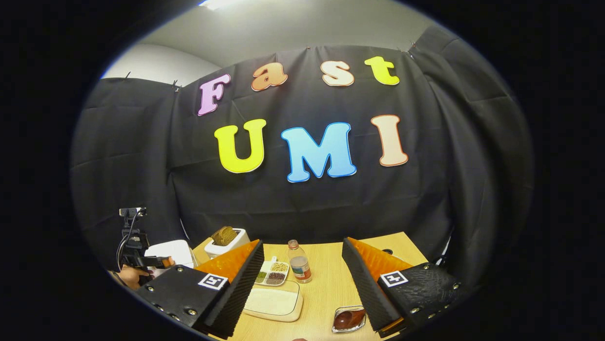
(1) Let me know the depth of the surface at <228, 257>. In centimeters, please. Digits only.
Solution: 9.7
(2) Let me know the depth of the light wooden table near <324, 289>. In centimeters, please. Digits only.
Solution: 37.6
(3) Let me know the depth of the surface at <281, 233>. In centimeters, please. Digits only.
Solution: 78.7
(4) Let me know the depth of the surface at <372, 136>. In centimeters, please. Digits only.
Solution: 71.2
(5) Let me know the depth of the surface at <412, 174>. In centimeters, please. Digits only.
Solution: 67.0
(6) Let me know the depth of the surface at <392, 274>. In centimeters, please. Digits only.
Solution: 6.1
